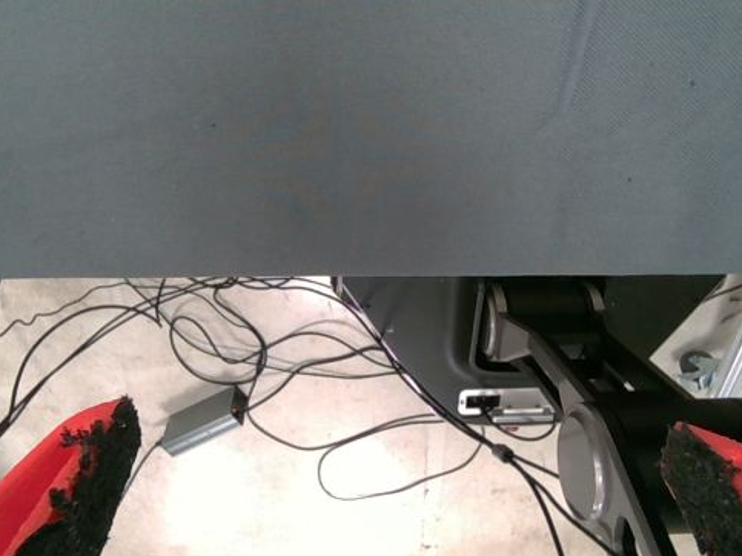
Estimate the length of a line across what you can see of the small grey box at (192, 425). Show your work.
Actual span ≈ 23.2 cm
Edge pixels: (162, 439), (246, 401)
Span in the image = √((246 − 162)² + (439 − 401)²) = 92 px
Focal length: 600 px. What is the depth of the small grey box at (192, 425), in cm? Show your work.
Depth = focal length × actual span / span in the image = 600 × 23.2 / 92 = 151.3 cm
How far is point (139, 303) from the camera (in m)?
1.348
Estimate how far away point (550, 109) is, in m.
0.217
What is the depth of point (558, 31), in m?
0.203
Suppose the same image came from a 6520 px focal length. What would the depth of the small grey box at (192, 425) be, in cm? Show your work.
Depth = focal length × actual span / span in the image = 6520 × 23.2 / 92 = 1644.2 cm
